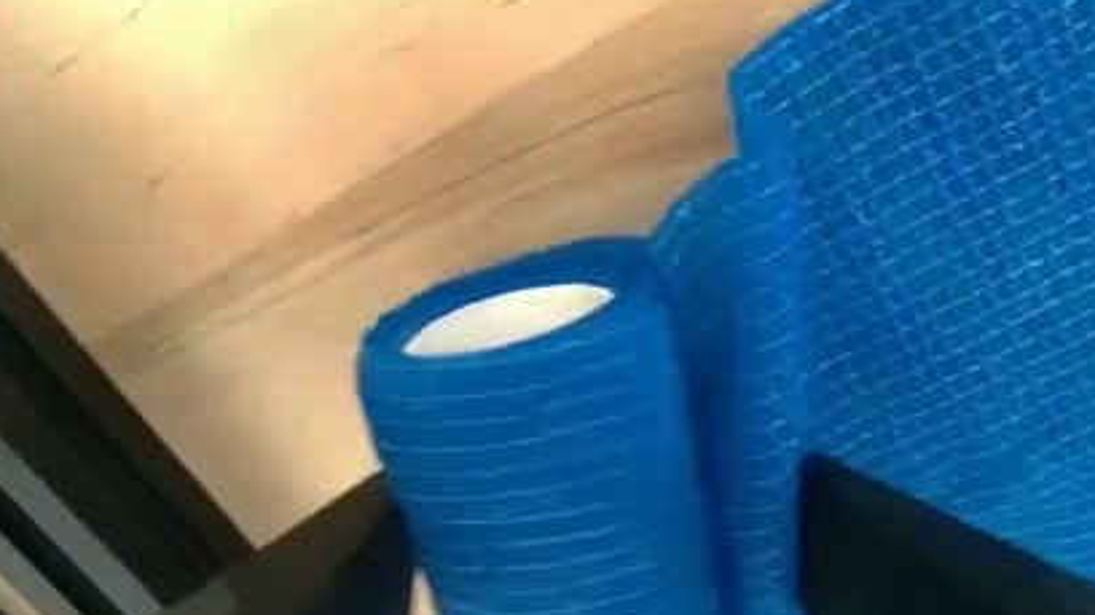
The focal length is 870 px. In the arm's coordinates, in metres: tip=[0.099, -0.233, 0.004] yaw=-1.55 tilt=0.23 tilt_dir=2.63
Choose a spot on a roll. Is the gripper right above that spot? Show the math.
Roll: pixel (535, 503)
Going straight down, the gripper lands at: (594, 500)
Offset right in the image ≈ -0.006 m
Offset up in the image ≈ 0.016 m
Image right, in the arm's axes = (cos(yaw), sin(yaw)) = (cos(-1.55), sin(-1.55)) = (0.021, -1.000)
Image up, in the arm's axes = (-sin(yaw), cos(yaw)) = (1.000, 0.021)
Move = offset right × image right + offset up × image up = -0.006 × (0.021, -1.000) + 0.016 × (1.000, 0.021) = (0.016, 0.006) m
Target = tip + move = (0.099, -0.233) + (0.016, 0.006) = (0.115, -0.227) m
Length of the move = √(0.016² + 0.006²) = 0.017 m
Lined up (within 0.02 m)? 0.017 < 0.02, so yes
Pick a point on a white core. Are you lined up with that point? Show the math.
White core: pixel (508, 320)
Going straight down, the gripper lands at: (594, 500)
Offset right in the image ≈ -0.009 m
Offset up in the image ≈ 0.031 m
Image right, in the arm's axes = (cos(yaw), sin(yaw)) = (cos(-1.55), sin(-1.55)) = (0.021, -1.000)
Image up, in the arm's axes = (-sin(yaw), cos(yaw)) = (1.000, 0.021)
Move = offset right × image right + offset up × image up = -0.009 × (0.021, -1.000) + 0.031 × (1.000, 0.021) = (0.031, 0.010) m
Target = tip + move = (0.099, -0.233) + (0.031, 0.010) = (0.130, -0.223) m
Length of the move = √(0.031² + 0.010²) = 0.033 m
Lined up (within 0.02 m)? 0.033 ≥ 0.02, so no
